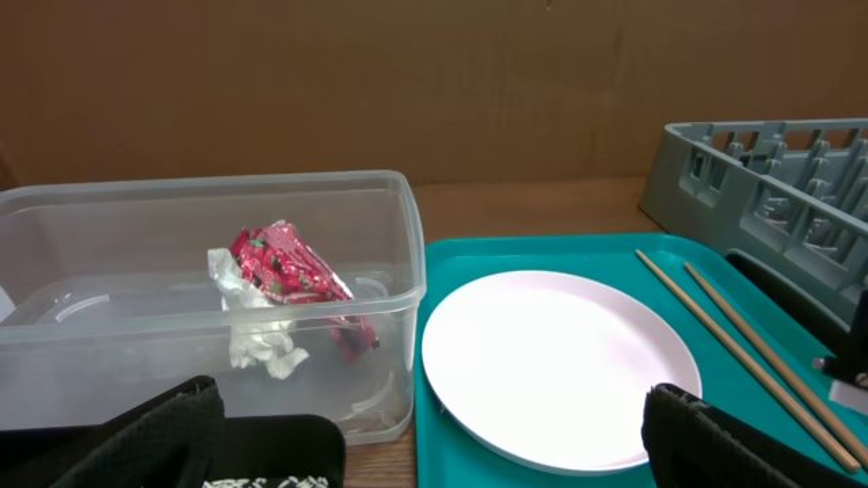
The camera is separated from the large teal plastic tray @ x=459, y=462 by 25.5 cm.
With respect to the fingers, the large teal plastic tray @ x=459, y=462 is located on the right.
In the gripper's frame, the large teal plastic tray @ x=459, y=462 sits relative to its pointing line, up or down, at 15.4 cm down.
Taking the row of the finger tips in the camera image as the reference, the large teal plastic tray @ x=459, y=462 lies below it.
